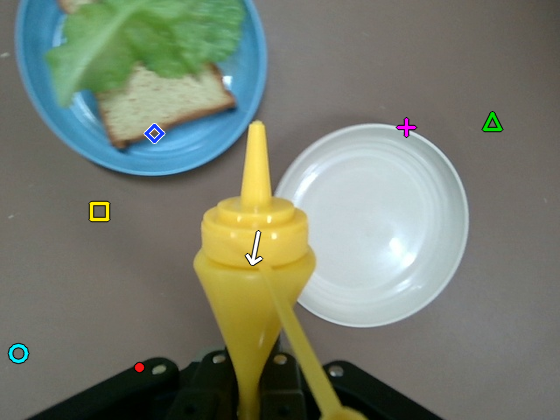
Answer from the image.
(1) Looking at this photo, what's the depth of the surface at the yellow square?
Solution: About 320 millimeters
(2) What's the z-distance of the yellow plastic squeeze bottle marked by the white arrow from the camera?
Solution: About 113 millimeters
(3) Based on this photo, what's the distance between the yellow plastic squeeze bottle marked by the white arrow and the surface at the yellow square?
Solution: About 264 millimeters
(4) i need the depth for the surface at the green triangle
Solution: About 352 millimeters
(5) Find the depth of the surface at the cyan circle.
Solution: About 329 millimeters
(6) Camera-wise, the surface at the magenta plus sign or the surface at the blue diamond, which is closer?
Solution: The surface at the blue diamond
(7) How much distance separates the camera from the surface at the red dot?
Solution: About 111 millimeters
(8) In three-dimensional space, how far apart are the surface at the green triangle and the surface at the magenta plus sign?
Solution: About 95 millimeters
